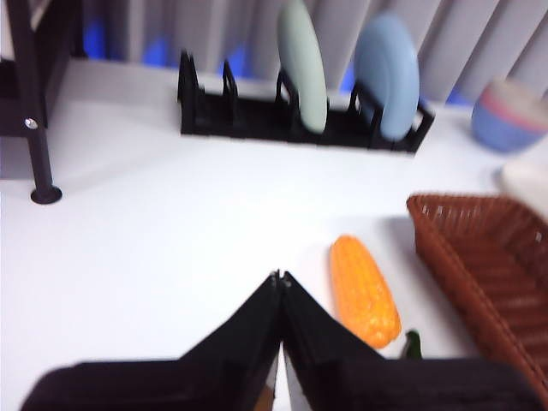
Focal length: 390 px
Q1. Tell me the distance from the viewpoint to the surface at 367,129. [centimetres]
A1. 66.3 cm from the camera.

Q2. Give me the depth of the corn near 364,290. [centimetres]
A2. Depth: 35.2 cm.

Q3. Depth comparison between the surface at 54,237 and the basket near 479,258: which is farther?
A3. The basket near 479,258 sits farther back.

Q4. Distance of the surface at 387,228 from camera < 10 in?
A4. no

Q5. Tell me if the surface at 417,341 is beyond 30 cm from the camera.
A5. yes

